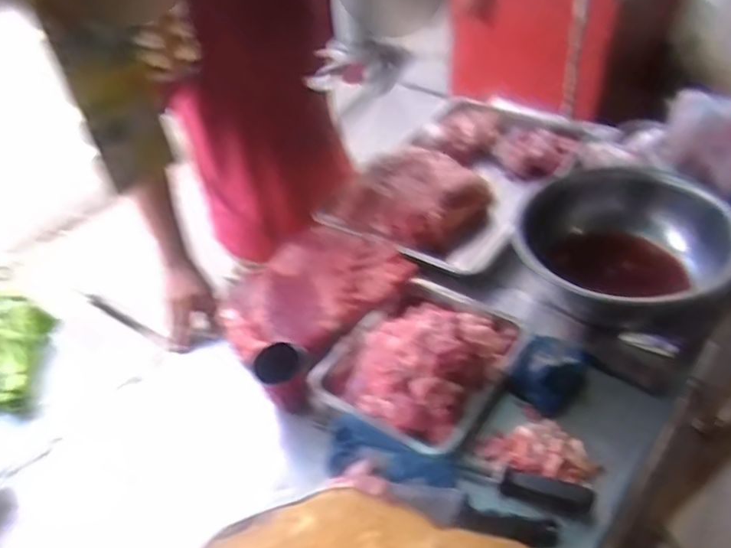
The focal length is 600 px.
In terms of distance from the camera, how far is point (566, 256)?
1135 mm

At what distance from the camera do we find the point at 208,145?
4.152ft

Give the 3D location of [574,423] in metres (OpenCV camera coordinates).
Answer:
(0.313, 0.224, 0.853)

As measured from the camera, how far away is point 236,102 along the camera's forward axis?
1.172 metres

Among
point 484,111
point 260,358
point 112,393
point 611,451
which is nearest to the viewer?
point 611,451

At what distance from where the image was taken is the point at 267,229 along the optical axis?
136.3 cm

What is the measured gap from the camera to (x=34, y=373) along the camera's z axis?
1.053 metres

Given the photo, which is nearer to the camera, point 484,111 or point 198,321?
point 198,321

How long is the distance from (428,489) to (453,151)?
2.742 feet

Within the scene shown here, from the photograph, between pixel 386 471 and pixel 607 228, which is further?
pixel 607 228

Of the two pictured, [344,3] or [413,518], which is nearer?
[413,518]

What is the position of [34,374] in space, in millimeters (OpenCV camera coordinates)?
(-548, 176, 1051)

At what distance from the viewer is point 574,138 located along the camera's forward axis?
1426 millimetres

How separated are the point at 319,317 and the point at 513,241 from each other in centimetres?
35.1

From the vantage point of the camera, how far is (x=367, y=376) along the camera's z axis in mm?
911

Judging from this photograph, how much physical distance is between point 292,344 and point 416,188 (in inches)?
18.95

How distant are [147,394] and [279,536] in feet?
1.483

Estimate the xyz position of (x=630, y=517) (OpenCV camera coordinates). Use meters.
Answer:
(0.657, 0.604, 1.371)

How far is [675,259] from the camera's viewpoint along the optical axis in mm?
1083

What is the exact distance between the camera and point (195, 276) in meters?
1.098

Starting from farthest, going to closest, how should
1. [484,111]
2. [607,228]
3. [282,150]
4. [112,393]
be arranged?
[484,111] > [282,150] > [607,228] > [112,393]

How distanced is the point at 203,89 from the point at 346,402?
2.088 ft

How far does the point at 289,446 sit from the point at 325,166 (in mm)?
582
